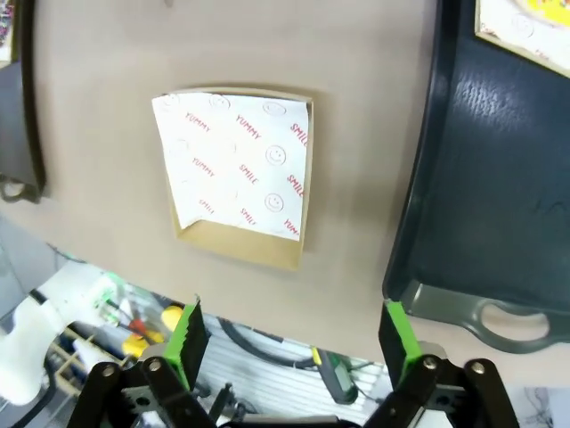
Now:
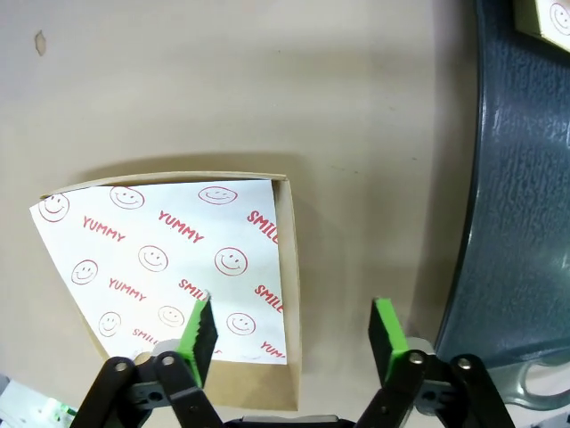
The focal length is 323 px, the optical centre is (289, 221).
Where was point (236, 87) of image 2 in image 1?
[295, 48]
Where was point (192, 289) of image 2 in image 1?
[247, 172]
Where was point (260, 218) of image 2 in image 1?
[298, 129]
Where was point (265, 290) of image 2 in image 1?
[294, 179]
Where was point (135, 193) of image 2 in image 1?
[225, 100]
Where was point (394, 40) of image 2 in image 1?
[393, 31]
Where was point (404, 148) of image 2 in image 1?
[392, 98]
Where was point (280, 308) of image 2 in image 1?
[301, 194]
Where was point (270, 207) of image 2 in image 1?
[305, 122]
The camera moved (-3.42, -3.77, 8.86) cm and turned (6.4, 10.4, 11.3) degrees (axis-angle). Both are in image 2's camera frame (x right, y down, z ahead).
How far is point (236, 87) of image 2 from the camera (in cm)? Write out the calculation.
Same point in image 1: (295, 48)
Lens distortion: too large to triangulate
Depth by eye ≈ 13.2 cm
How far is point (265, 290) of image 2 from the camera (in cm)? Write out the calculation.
Same point in image 1: (294, 179)
Lens distortion: small
Corrected for the turn = (294, 179) rotated by (-6.4, -10.4, -11.3) degrees = (231, 220)
Shift in y = 220 − 290 = -70 px
Pixels from centre = 220 − 221 = -1 px
Depth = (focal length × move down − pixels from centre × move ahead) ÷ shift = (323 × (-3.77) − (-1) × 8.86) ÷ (-70) = (-1217.71 − (-8.86)) ÷ (-70) = -1208.85 ÷ (-70) = 17.3 cm
